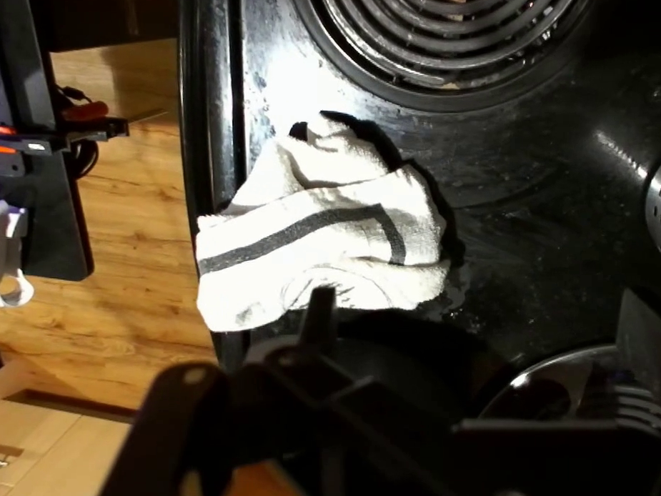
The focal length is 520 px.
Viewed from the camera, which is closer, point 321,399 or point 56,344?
point 321,399

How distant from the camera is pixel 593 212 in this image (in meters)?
0.388

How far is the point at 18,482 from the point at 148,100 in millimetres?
1267

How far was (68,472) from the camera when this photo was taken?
69.77 inches

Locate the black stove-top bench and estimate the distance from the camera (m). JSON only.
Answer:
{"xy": [553, 260], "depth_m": 0.412}

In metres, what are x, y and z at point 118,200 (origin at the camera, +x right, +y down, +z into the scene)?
(-0.621, -0.140, 1.610)

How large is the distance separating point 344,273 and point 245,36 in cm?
19.3

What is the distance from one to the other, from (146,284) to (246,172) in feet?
4.531

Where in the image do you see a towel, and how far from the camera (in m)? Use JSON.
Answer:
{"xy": [338, 232], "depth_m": 0.372}

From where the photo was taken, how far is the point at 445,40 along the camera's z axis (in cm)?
35.8

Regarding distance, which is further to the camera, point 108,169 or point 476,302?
point 108,169

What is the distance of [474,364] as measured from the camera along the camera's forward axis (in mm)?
471

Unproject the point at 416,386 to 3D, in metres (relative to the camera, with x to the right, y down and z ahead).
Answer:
(0.072, 0.116, 0.433)

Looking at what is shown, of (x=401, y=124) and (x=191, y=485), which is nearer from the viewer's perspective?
(x=191, y=485)

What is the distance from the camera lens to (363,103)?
39.9 centimetres

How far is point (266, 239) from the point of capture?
389 millimetres

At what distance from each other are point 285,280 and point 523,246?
0.631 ft

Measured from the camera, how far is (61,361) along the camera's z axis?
1974 mm

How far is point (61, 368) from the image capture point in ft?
6.523
